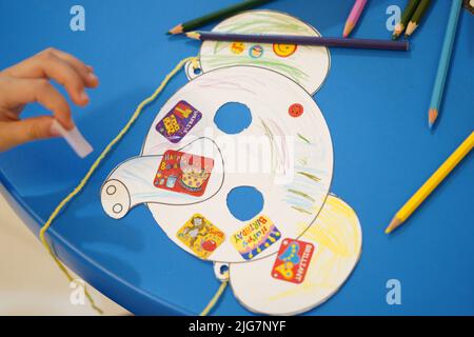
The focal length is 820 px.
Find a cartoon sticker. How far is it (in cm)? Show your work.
Position in the image: (183, 173)
Edges: (157, 172), (210, 174)
Apparent size = √((210 − 157)² + (174 − 172)²) = 53 px
Actual size ≈ 4.0 cm
Depth = focal length × actual size / apparent size = 820 × 4.0 / 53 = 61.9 cm
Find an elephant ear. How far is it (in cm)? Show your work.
Position in the image: (302, 265)
Edges: (243, 305), (359, 224)
Apparent size = √((359 − 243)² + (305 − 224)²) = 141 px
Actual size ≈ 10.3 cm
Depth = focal length × actual size / apparent size = 820 × 10.3 / 141 = 59.9 cm
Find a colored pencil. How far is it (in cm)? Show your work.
Position in the image: (300, 40)
Edges: (186, 34), (408, 46)
Apparent size = √((408 − 186)² + (46 − 34)²) = 222 px
Actual size ≈ 17.8 cm
Depth = focal length × actual size / apparent size = 820 × 17.8 / 222 = 65.7 cm
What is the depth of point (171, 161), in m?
0.63
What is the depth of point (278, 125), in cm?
64.2
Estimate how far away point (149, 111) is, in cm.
65.0
